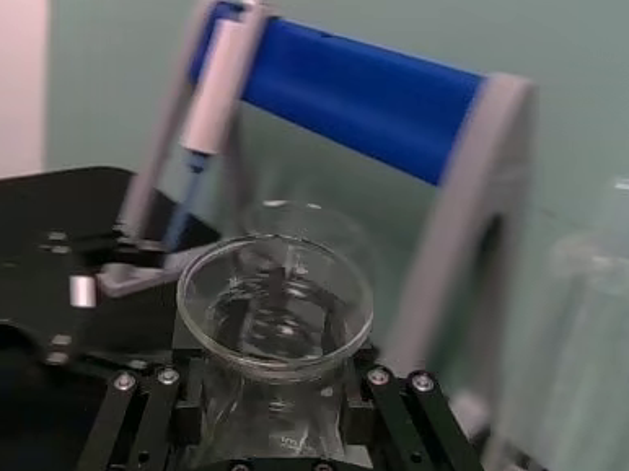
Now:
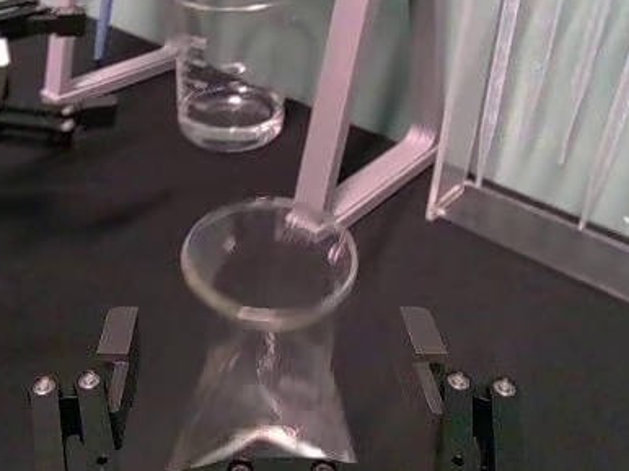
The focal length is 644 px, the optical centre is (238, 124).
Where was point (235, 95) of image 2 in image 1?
[291, 326]
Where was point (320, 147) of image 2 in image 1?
hidden
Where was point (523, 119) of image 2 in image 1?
[584, 414]
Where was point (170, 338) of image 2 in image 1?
out of view
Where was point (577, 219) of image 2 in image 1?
out of view
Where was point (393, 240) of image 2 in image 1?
out of view
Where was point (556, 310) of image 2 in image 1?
out of view
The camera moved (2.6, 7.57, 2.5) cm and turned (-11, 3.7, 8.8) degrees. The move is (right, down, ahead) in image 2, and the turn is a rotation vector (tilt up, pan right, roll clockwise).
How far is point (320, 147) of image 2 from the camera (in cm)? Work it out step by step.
Same point in image 1: hidden, so can't triangulate
Depth ≈ 38.2 cm
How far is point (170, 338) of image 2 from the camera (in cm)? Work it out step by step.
Same point in image 1: out of view, so can't triangulate
Depth ≈ 33.2 cm
